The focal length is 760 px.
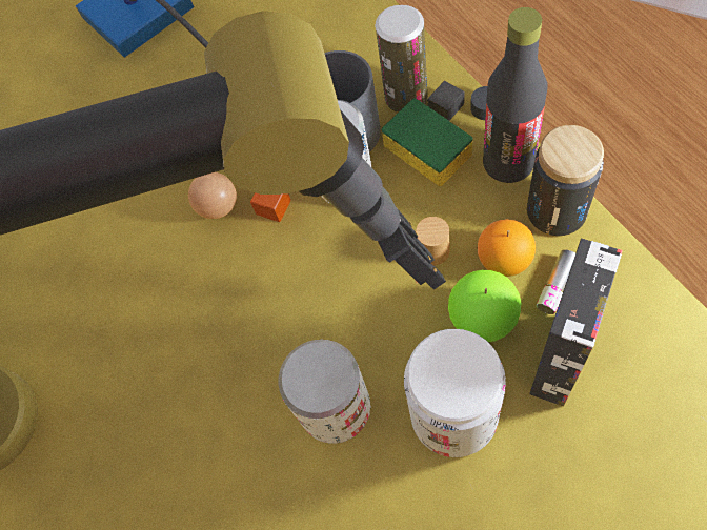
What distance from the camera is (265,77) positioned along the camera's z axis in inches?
19.85

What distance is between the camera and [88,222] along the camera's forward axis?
3.009ft

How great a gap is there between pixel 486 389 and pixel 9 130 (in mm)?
406

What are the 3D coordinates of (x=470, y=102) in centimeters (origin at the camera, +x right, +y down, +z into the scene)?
(14.4, -19.9, 92.7)

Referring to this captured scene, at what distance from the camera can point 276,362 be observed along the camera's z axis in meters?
0.813

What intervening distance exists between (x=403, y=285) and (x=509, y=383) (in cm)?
15.6

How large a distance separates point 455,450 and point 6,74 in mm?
774

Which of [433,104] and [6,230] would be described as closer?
[6,230]

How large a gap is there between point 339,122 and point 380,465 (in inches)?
14.95

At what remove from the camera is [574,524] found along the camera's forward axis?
2.321 ft

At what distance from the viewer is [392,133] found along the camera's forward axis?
87.7 centimetres

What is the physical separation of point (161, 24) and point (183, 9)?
3.7 cm

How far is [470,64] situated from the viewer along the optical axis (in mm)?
2054

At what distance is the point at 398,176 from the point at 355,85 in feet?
0.392

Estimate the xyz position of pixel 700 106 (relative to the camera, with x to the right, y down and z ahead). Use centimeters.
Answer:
(88.7, -40.5, 191.2)

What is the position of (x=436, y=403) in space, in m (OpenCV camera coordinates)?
(0.069, 0.115, 0.630)

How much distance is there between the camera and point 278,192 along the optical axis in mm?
561

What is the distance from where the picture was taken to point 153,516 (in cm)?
75.9

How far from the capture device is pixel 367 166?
0.609 meters
